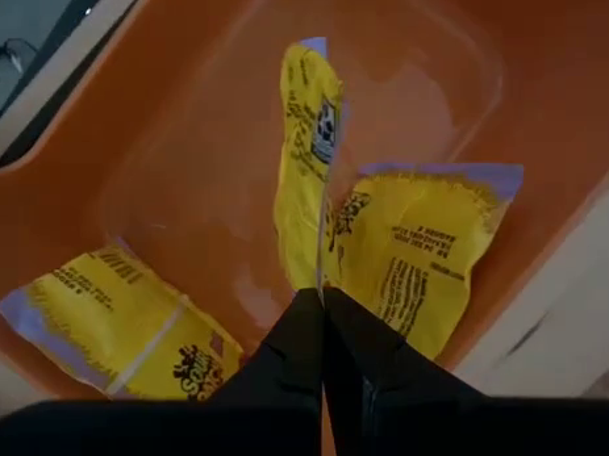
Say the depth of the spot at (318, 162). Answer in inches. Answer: 4.3 in
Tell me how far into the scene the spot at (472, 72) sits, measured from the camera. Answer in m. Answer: 0.190 m
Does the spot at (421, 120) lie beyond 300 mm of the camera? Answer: no
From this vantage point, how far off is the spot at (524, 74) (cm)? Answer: 17.9 cm
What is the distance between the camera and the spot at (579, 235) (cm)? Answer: 19.9 cm
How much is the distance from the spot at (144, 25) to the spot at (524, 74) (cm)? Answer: 14.8 cm
